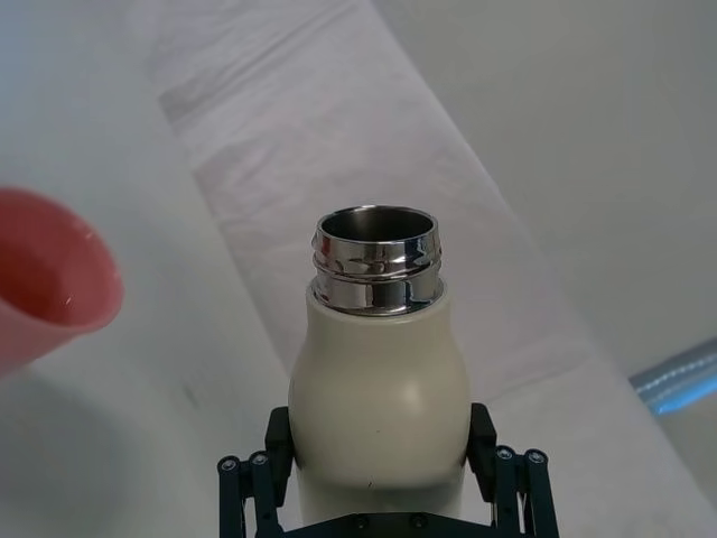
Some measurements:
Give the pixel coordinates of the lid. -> I don't see any lid in this image.
